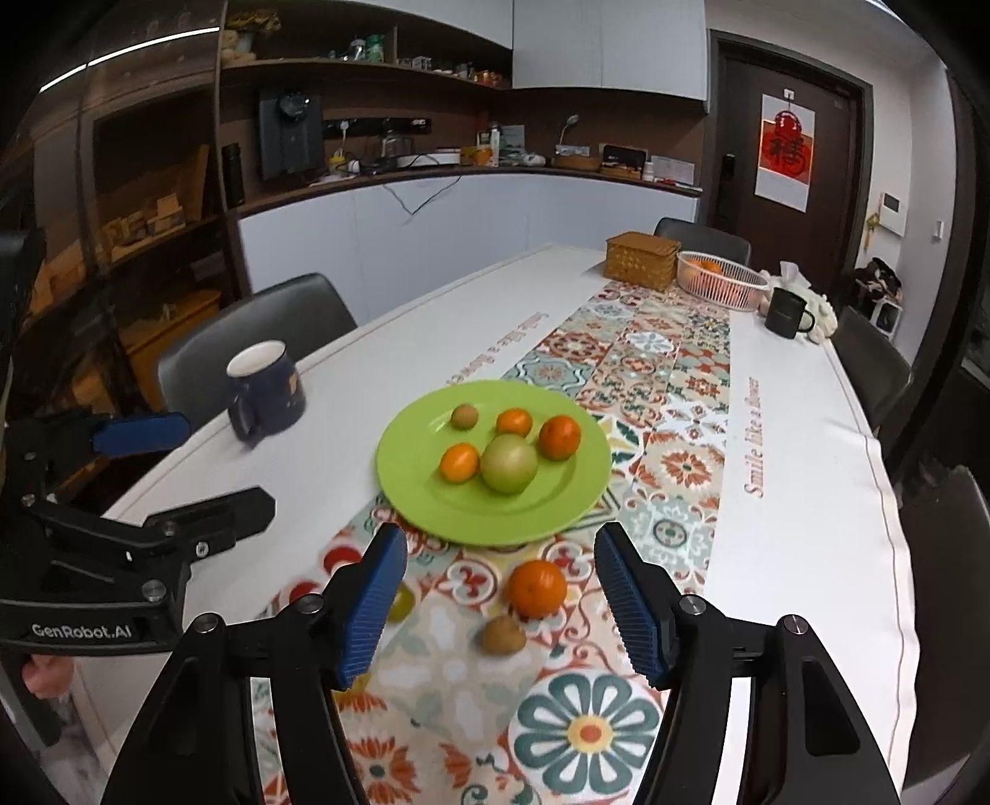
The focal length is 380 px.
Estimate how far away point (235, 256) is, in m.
0.789
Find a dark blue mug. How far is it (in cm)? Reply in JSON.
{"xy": [270, 400], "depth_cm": 37.1}
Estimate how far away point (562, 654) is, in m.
0.225
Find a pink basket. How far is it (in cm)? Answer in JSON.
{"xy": [737, 289], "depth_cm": 71.4}
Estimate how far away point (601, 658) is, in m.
0.220
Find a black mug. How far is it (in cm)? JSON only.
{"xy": [785, 311], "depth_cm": 63.5}
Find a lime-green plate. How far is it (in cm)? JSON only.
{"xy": [469, 513], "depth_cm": 30.9}
